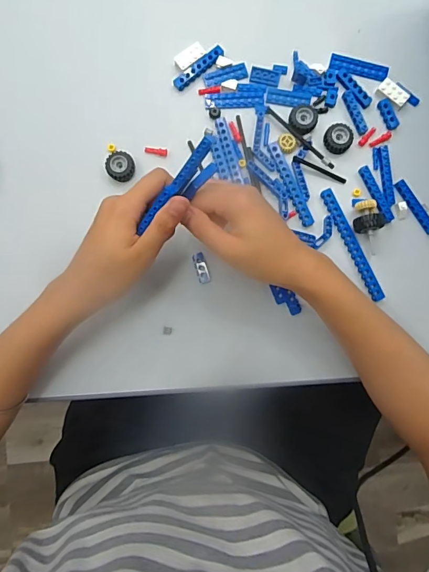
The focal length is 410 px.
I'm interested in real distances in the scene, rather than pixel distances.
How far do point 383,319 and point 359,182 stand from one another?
0.15 metres

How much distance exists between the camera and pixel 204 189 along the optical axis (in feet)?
1.12

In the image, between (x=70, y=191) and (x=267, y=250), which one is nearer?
(x=267, y=250)

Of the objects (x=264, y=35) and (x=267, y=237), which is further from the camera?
(x=264, y=35)

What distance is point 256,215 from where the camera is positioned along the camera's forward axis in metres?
0.35

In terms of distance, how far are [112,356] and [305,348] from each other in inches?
7.78

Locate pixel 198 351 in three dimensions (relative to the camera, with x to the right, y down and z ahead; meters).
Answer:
(-0.017, 0.069, 0.431)

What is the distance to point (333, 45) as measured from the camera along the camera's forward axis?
44.4 centimetres

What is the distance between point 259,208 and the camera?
0.35 meters

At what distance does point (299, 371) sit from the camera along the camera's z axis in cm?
42.6

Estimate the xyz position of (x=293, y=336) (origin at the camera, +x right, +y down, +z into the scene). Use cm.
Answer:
(8.2, 5.2, 42.6)

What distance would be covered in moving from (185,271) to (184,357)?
9.0 cm

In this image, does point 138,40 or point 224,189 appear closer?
point 224,189

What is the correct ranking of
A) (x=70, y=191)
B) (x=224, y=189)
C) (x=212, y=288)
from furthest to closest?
(x=70, y=191) > (x=212, y=288) > (x=224, y=189)

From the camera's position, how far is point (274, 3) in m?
0.45

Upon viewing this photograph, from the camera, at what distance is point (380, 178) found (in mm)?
429

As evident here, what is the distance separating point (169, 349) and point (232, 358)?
6.7 cm

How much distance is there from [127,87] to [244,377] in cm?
34.4

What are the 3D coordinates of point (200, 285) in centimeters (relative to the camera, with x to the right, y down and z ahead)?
(-1.5, -0.1, 42.6)

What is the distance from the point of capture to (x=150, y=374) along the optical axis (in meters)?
0.42

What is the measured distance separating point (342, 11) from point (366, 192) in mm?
207

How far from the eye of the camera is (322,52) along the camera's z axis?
1.452 feet

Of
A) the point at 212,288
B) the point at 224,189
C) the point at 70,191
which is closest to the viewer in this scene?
the point at 224,189
